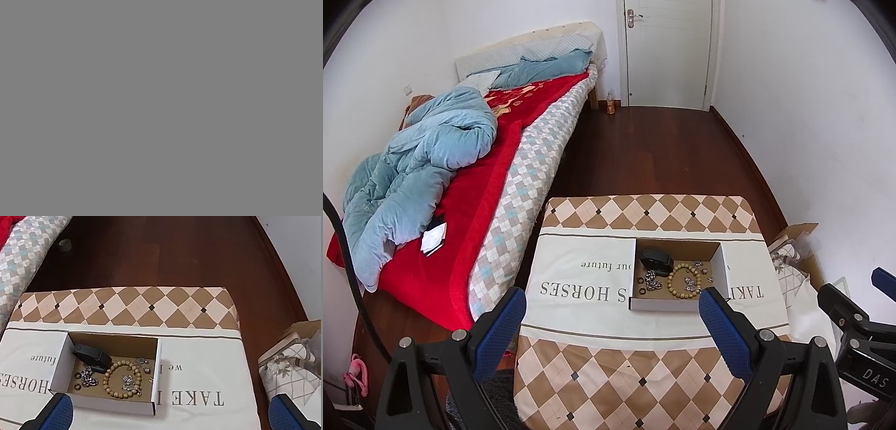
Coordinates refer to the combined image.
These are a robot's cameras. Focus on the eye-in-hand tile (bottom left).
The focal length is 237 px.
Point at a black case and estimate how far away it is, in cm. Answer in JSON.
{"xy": [91, 355], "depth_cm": 41.2}
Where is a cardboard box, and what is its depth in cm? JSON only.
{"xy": [110, 404], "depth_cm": 36.1}
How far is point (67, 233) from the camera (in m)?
1.571
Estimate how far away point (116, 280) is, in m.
1.259
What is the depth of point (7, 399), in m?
0.392
